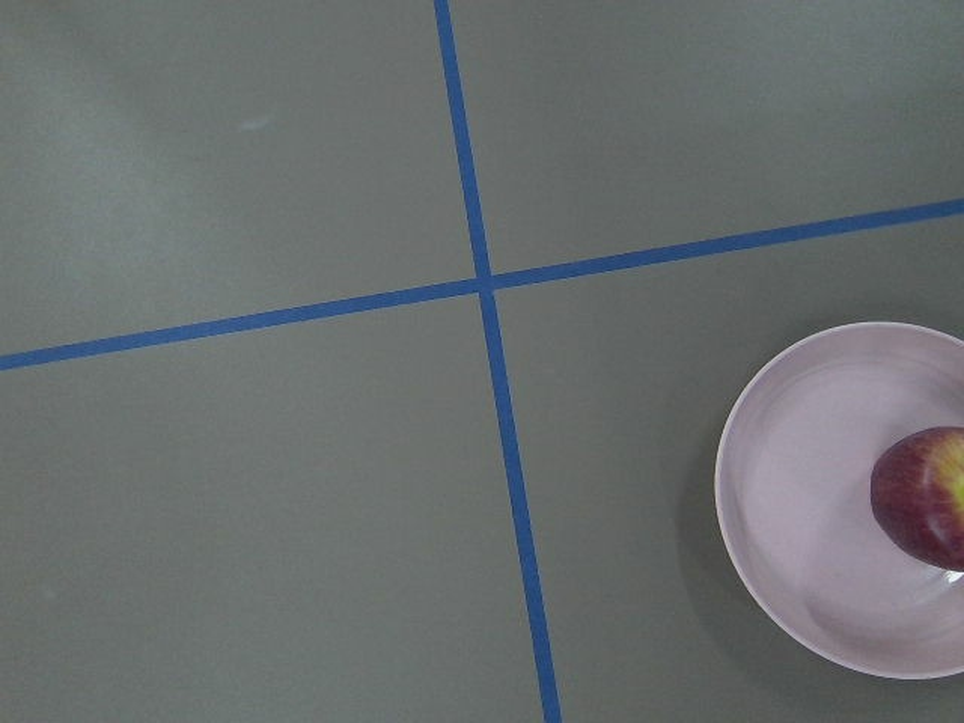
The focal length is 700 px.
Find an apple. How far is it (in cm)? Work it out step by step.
Position in the image: (919, 475)
Edge pixels: (917, 433), (917, 558)
Size in pixels = 558 - 433 = 125 px
True size: about 6.7 cm
Depth = focal length * true size / size in pixels = 700 * 6.7 / 125 = 37.5 cm
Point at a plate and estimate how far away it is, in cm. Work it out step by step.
Position in the image: (854, 387)
Edge pixels: (839, 327), (839, 663)
Size in pixels = 663 - 327 = 336 px
True size: about 19.1 cm
Depth = focal length * true size / size in pixels = 700 * 19.1 / 336 = 39.8 cm
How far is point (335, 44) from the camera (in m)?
0.503
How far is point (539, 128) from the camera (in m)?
0.480
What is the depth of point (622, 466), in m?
0.438
